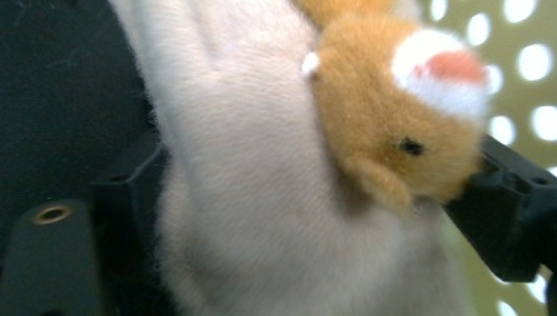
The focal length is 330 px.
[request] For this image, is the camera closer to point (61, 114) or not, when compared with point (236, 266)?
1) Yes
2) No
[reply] 2
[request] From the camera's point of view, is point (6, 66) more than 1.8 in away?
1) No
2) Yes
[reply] 2
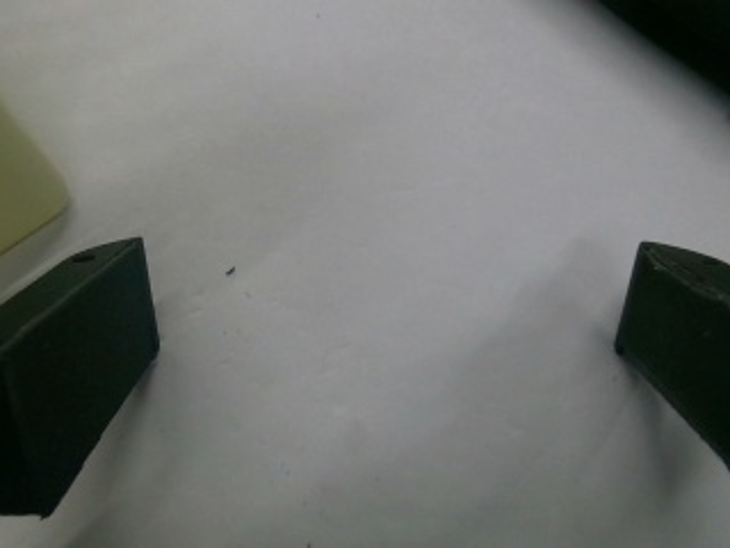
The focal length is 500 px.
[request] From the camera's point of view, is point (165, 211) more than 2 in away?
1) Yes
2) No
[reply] 1
